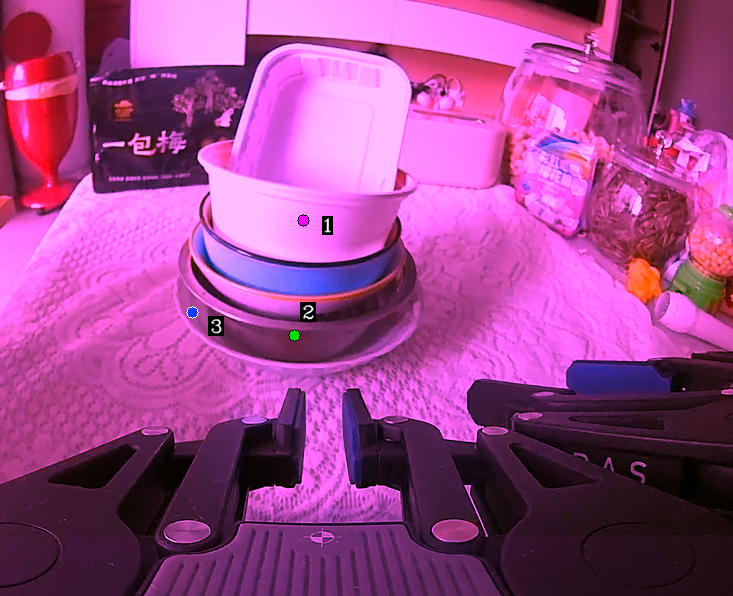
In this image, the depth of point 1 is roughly 25 centimeters.
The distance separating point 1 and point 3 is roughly 10 centimeters.
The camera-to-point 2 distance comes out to 27 centimeters.
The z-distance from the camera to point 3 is 28 centimeters.
